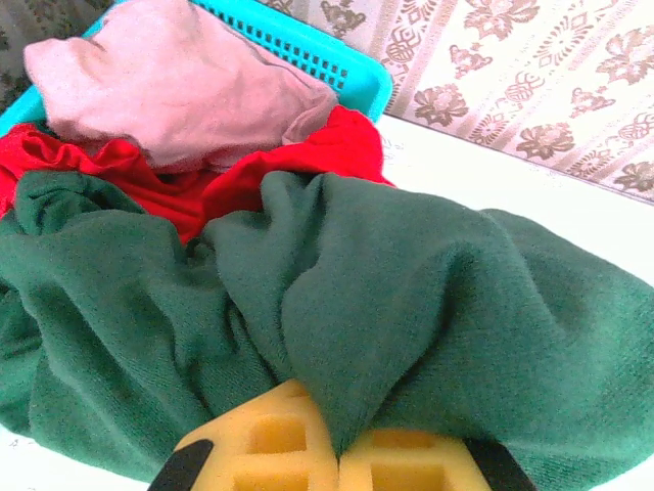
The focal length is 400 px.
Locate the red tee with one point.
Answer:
(308,154)

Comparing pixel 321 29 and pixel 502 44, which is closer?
pixel 502 44

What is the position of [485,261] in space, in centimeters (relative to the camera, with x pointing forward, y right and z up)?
(7.1, 2.8, -0.3)

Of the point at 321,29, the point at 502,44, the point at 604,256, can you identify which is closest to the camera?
the point at 502,44

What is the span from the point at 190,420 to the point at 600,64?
1.554 ft

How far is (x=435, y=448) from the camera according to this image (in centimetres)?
6.1

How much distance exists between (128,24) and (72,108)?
0.09 m

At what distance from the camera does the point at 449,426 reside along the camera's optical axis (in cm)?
6.5

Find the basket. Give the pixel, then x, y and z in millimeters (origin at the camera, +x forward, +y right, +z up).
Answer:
(347, 72), at (394, 17, 173)

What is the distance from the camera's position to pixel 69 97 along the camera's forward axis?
30.1 centimetres

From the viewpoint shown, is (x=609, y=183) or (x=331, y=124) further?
(x=609, y=183)

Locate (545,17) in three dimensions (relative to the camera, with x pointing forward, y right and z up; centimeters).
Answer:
(36.3, 19.8, 21.0)

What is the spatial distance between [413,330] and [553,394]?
0.96 inches

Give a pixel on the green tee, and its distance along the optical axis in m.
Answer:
(429,306), 0.070 m

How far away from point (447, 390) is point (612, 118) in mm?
504

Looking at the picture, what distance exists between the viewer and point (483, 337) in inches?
2.65

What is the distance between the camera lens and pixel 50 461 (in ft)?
1.06

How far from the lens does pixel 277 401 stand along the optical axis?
0.08m

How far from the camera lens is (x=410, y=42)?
421 mm

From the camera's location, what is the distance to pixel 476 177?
487 mm
